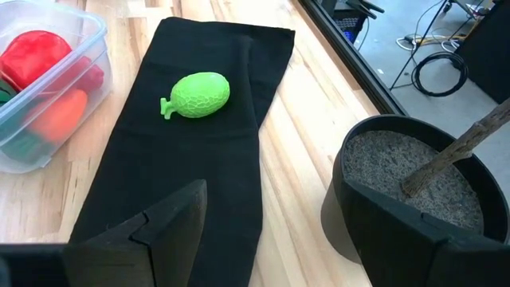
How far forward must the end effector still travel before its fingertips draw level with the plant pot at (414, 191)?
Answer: ~0.068 m.
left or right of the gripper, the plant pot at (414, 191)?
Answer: Right.
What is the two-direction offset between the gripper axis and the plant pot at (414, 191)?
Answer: Right 0.107 m / down 0.041 m.
